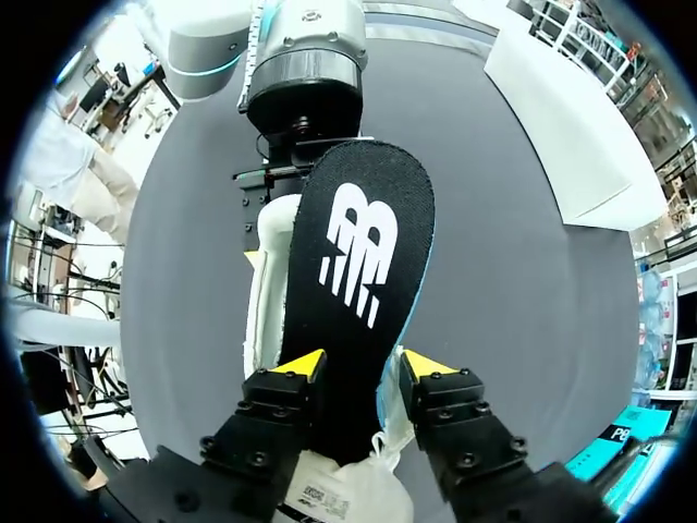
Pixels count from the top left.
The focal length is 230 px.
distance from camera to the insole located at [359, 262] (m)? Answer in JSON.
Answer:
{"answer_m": 0.096}
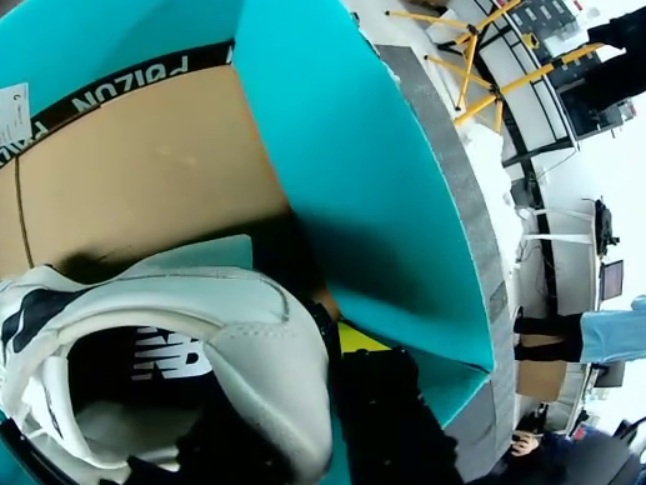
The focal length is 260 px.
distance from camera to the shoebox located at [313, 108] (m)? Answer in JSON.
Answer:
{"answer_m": 0.131}
